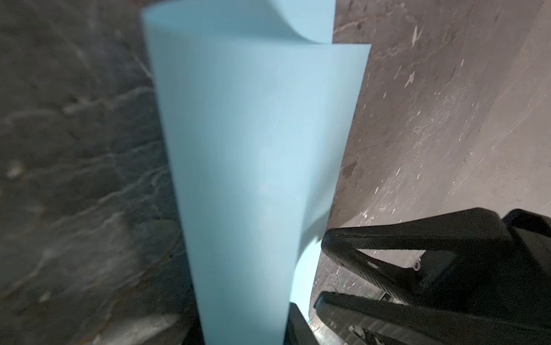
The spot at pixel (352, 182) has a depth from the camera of 5.9 inches.
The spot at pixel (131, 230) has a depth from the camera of 2.2 inches.
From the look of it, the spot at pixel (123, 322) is 2.5 inches from the camera.
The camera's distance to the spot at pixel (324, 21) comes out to 3.1 inches.
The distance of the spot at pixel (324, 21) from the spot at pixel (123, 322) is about 4.0 inches.
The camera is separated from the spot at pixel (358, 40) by 3.9 inches.
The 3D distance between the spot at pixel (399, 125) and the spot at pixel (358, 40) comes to 3.5 inches.
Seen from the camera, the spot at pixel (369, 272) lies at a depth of 5.7 inches.
